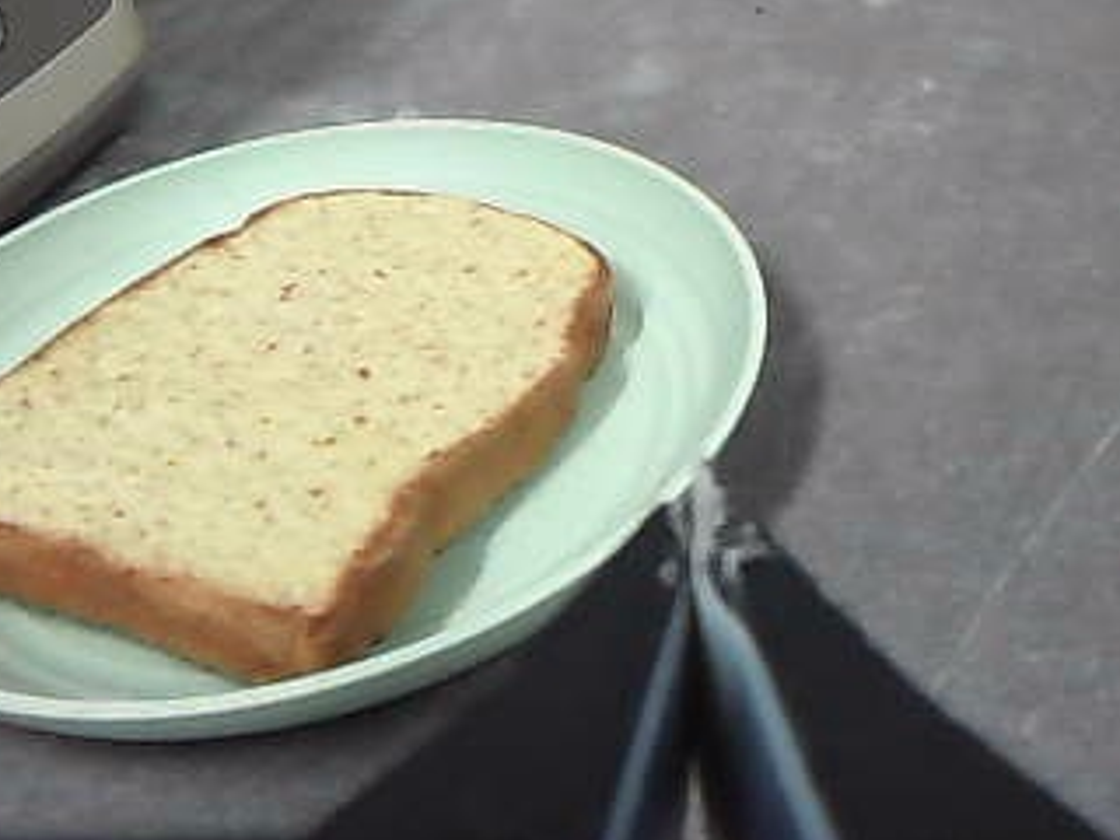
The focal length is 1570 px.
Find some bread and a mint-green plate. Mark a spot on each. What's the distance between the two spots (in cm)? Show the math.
Bread: pixel (232, 467), depth: about 30.2 cm
Mint-green plate: pixel (677, 379), depth: about 34.4 cm
Offset in the image plane: about 8.5 cm
Depth offset = 34.4 - 30.2 = 4.2 cm
Total distance = sqrt(offset in the image plane^2 + depth offset^2) = sqrt(8.5^2 + 4.2^2) = 9.5 cm
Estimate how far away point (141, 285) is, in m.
0.36
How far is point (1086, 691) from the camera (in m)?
0.27
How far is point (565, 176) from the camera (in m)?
0.39
